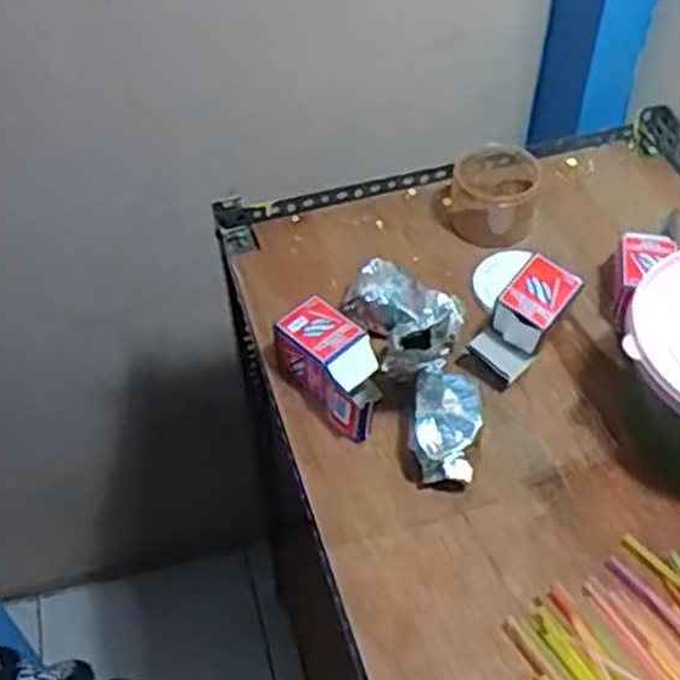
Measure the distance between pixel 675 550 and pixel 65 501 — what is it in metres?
1.121

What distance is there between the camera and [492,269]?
866 mm

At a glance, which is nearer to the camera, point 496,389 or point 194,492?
point 496,389

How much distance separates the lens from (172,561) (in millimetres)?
1674

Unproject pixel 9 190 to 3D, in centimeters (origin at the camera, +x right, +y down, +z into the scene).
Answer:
(-43.0, -19.4, 112.0)

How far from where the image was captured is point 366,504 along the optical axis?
70.7 cm

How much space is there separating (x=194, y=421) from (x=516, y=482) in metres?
0.845

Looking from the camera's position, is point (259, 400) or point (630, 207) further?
point (259, 400)

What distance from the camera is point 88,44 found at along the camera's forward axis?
3.133 feet

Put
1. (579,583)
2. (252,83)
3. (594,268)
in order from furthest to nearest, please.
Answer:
(252,83) → (594,268) → (579,583)

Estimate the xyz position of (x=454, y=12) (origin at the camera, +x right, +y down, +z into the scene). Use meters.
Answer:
(0.149, -0.427, 1.134)

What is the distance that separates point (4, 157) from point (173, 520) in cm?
76.6

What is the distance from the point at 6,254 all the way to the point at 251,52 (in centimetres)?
44.6

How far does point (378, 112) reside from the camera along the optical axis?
124.7 cm

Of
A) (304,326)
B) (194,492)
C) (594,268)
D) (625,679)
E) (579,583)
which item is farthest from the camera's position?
(194,492)

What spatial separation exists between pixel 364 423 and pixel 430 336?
10.4 cm

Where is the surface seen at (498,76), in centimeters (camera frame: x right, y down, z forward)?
(22.5, -37.5, 123.9)

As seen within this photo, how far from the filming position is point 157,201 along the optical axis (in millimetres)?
1210

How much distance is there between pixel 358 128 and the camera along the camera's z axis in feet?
4.119

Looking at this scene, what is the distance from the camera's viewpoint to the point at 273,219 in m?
0.927

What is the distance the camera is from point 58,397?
1380 millimetres

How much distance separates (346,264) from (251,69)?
1.177 feet

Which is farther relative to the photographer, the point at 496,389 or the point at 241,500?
the point at 241,500
